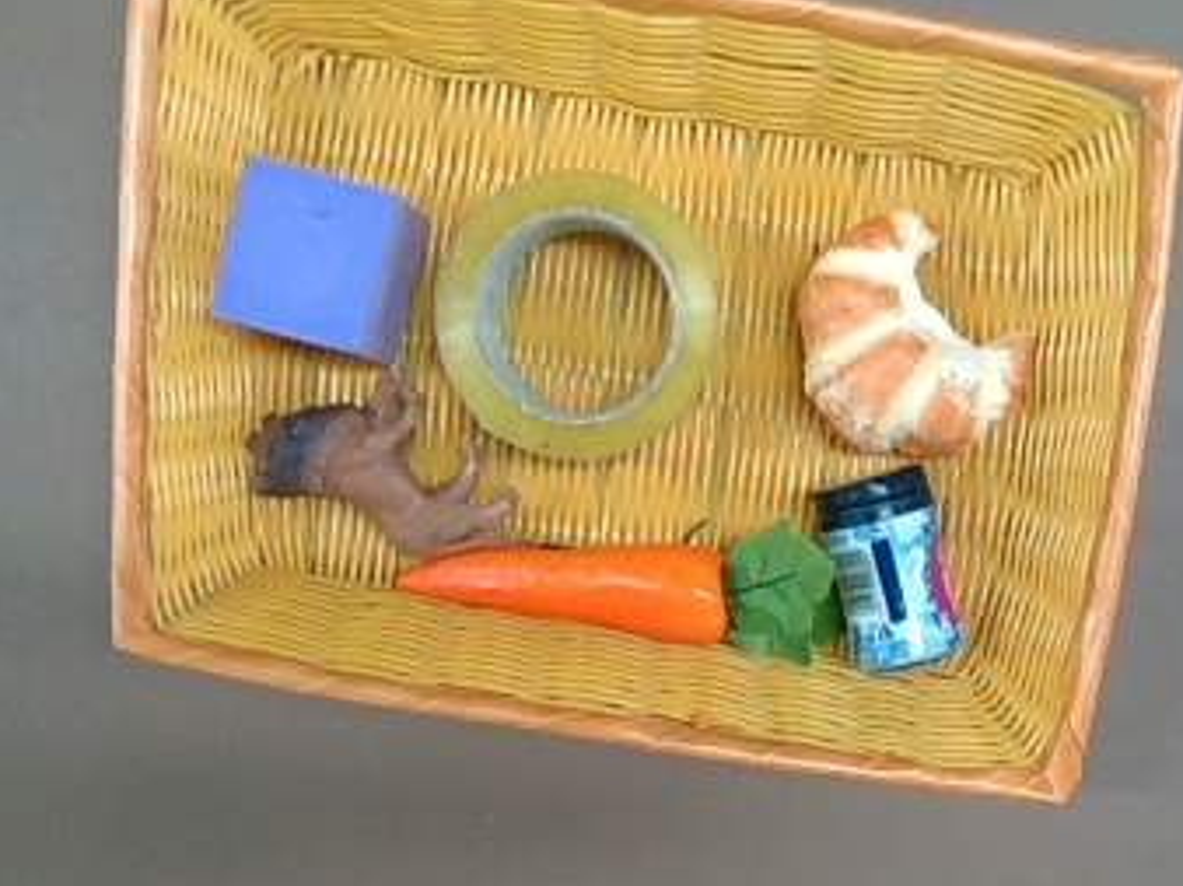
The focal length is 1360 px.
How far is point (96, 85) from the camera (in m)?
0.566
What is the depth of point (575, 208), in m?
0.543
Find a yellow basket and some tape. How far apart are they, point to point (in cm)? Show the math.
Yellow basket: pixel (425, 68), depth ≈ 55.2 cm
Tape: pixel (565, 204), depth ≈ 54.3 cm
Offset across the image ≈ 8.3 cm
Depth offset = 55.2 − 54.3 = 0.9 cm
Distance = √(offset across the image² + depth offset²) = √(8.3² + 0.9²) = 8.3 cm
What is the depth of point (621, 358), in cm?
58.0
